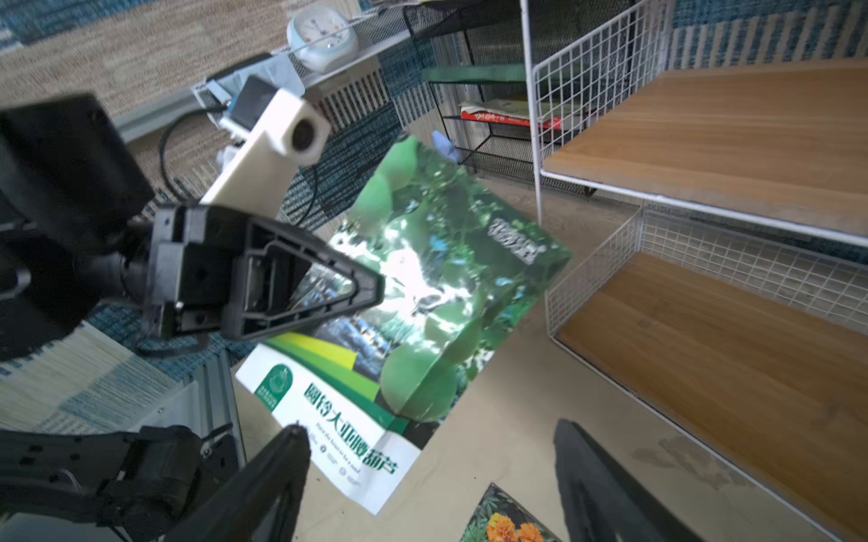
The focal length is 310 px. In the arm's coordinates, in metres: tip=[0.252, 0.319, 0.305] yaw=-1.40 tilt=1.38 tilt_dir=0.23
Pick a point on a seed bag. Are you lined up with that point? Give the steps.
Seed bag: at (436, 282)
Where the gripper would land if lowered straight down: below the picture
Offset right in the picture ≈ 0.001 m
Offset up in the picture ≈ 0.079 m
Picture right, in the arm's axes = (cos(yaw), sin(yaw)) = (cos(-1.40), sin(-1.40)) = (0.170, -0.985)
Picture up, in the arm's axes = (-sin(yaw), cos(yaw)) = (0.985, 0.170)
Move = offset right · picture right + offset up · picture up = 0.001 · (0.170, -0.985) + 0.079 · (0.985, 0.170) = (0.078, 0.012) m
Target = tip + move = (0.252, 0.319) + (0.078, 0.012) = (0.330, 0.331) m
Length of the move = √(0.078² + 0.012²) = 0.079 m
Lined up (within 0.02 m)? 0.079 ≥ 0.02, so no
